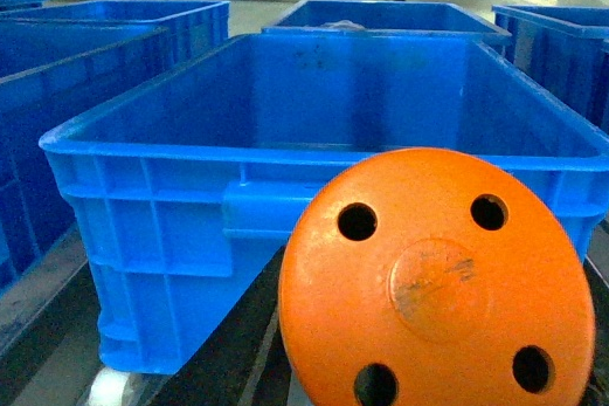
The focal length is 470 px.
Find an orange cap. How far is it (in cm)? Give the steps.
Position in the image: (433, 295)
Edge pixels: (279, 285), (587, 285)
Size in pixels = 587 - 279 = 308 px
Physical size ~ 4.3 cm
Distance = focal length * physical size / size in pixels = 470 * 4.3 / 308 = 6.6 cm
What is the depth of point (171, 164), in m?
0.243
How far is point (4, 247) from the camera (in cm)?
36.4
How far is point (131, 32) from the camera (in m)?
0.671
